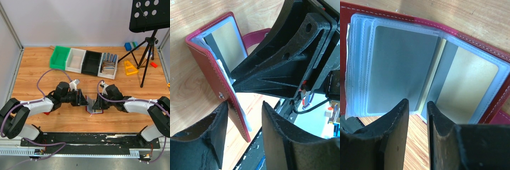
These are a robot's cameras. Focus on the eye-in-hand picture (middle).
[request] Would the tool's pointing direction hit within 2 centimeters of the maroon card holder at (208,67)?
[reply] Nope.
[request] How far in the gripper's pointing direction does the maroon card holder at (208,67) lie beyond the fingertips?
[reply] 0.028 meters.
